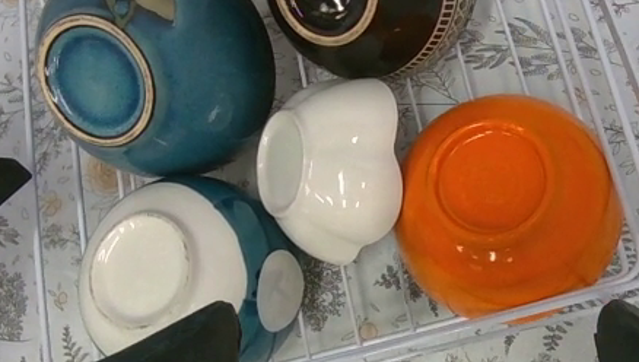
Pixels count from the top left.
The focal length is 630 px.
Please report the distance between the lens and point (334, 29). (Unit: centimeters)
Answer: 29.9 centimeters.
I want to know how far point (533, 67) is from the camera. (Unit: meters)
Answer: 0.356 meters.
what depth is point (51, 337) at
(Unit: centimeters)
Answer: 43.3 centimeters.
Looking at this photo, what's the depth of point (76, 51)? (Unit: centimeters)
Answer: 31.5 centimeters.
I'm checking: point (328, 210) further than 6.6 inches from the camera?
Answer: Yes.
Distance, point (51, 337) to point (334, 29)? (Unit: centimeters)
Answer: 28.2 centimeters.
